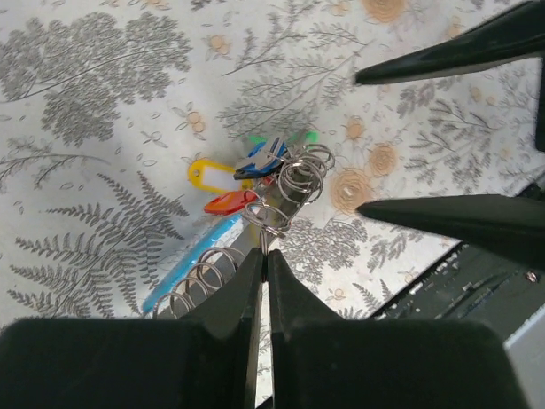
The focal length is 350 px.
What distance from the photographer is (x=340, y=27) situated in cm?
29.0

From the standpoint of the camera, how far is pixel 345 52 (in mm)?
293

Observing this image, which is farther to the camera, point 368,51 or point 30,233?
point 368,51

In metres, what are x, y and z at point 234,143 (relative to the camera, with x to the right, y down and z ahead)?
(-0.030, -0.048, 0.274)

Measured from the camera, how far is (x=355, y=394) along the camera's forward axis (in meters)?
0.030

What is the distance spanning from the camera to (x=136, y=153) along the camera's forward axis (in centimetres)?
25.5

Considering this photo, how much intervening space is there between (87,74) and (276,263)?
21.3cm

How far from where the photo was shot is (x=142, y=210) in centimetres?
25.9

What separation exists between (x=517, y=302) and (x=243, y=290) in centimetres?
38.1

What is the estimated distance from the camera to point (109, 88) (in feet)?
0.813

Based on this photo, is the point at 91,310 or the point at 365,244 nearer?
the point at 91,310

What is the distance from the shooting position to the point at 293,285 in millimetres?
100

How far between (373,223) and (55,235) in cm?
25.6

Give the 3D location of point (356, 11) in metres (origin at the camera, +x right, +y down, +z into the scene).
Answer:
(0.072, -0.163, 0.293)

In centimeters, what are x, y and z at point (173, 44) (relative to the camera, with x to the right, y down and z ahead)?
(-7.4, -11.9, 25.7)

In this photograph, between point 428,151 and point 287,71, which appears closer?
point 287,71

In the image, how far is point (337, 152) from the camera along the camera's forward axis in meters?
0.297

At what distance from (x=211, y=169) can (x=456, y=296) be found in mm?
270

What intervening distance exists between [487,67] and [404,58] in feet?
0.110

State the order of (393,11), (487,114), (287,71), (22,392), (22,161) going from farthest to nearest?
(487,114) > (393,11) > (287,71) > (22,161) > (22,392)

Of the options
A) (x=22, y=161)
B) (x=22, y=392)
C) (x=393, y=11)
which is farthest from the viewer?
(x=393, y=11)

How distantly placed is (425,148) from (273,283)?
0.887 feet

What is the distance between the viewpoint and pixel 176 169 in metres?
0.264
